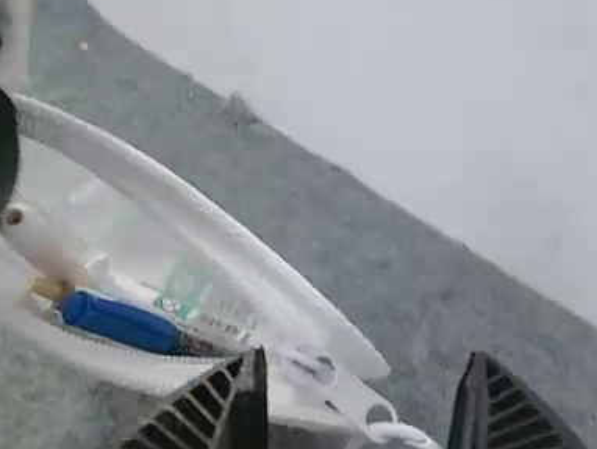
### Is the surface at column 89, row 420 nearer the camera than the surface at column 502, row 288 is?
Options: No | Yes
Yes

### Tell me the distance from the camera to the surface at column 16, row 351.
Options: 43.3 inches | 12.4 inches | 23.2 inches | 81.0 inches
12.4 inches

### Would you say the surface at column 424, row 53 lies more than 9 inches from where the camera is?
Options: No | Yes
Yes

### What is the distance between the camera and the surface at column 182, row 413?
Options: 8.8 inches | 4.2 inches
4.2 inches

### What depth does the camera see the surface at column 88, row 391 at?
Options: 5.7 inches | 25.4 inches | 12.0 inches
12.0 inches

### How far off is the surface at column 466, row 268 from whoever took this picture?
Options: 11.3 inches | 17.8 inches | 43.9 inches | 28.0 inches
17.8 inches

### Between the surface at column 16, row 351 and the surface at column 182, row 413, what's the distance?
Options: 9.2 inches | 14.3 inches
9.2 inches

